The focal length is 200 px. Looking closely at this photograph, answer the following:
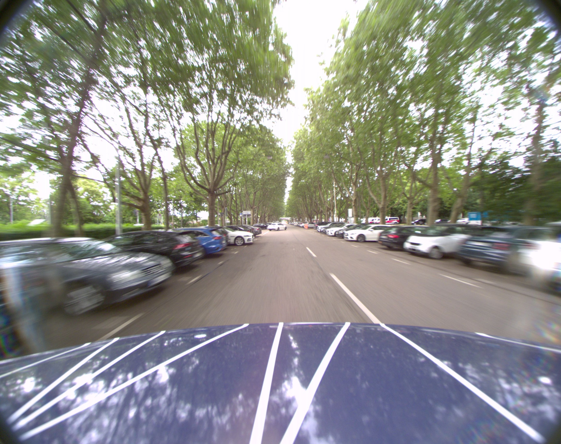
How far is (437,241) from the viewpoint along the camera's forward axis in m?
8.30

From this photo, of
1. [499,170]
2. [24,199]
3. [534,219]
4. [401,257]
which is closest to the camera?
[401,257]

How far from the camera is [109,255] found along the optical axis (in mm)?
4993

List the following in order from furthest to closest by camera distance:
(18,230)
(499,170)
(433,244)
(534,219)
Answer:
(499,170) > (534,219) > (18,230) > (433,244)

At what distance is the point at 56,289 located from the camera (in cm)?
341

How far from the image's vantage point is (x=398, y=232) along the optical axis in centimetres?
1047

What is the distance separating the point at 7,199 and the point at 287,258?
2726 inches

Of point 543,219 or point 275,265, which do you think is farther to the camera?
point 543,219

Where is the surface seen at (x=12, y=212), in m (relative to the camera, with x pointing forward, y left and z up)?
(43.51, 59.54, 2.58)

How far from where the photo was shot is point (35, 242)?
12498 mm

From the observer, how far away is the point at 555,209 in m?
13.1

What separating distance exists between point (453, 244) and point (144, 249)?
11.6m

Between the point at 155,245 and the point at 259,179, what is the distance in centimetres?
3533

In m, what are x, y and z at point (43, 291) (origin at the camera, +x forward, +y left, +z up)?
(3.37, 4.08, -1.15)

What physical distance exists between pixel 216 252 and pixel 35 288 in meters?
5.53

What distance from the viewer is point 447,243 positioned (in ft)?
27.1

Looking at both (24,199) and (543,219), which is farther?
(24,199)

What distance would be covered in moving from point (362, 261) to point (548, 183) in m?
15.6

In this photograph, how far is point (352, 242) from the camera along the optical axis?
53.6 feet

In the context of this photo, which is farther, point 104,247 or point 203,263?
point 203,263

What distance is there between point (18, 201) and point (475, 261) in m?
75.0

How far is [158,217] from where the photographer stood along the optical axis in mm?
37448

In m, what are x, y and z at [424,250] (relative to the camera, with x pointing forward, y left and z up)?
(8.41, -6.10, -1.13)
